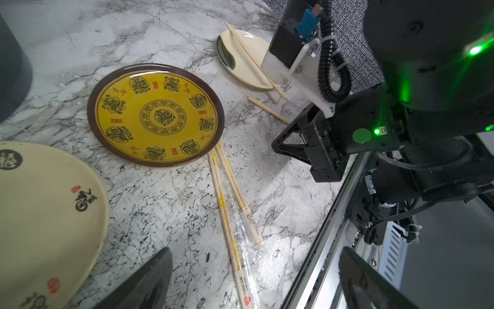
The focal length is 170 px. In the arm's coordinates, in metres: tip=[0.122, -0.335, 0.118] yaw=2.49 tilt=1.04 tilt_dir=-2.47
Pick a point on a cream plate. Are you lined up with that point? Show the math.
Cream plate: pixel (54, 197)
Spot straight below the gripper: (212, 259)
Gap right in the image ≈ -0.143 m
Gap up in the image ≈ 0.043 m
Image right, in the arm's axes = (cos(yaw), sin(yaw)) = (cos(2.49), sin(2.49)) = (-0.795, 0.606)
Image up, in the arm's axes = (-sin(yaw), cos(yaw)) = (-0.606, -0.795)
Move = gap right · image right + gap up · image up = -0.143 · (-0.795, 0.606) + 0.043 · (-0.606, -0.795) = (0.088, -0.121) m
Target = tip + move = (0.122, -0.335) + (0.088, -0.121) = (0.210, -0.456) m
Length of the move = √(0.088² + (-0.121)²) = 0.150 m
Lined up (within 0.02 m)? 0.150 ≥ 0.02, so no
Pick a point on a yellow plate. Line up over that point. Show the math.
Yellow plate: pixel (157, 116)
Spot straight below the gripper: (212, 259)
Gap right in the image ≈ -0.089 m
Gap up in the image ≈ 0.148 m
Image right, in the arm's axes = (cos(yaw), sin(yaw)) = (cos(2.49), sin(2.49)) = (-0.795, 0.606)
Image up, in the arm's axes = (-sin(yaw), cos(yaw)) = (-0.606, -0.795)
Move = gap right · image right + gap up · image up = -0.089 · (-0.795, 0.606) + 0.148 · (-0.606, -0.795) = (-0.019, -0.172) m
Target = tip + move = (0.122, -0.335) + (-0.019, -0.172) = (0.103, -0.507) m
Length of the move = √((-0.019)² + (-0.172)²) = 0.173 m
Lined up before moving (within 0.02 m)? 0.173 ≥ 0.02, so no
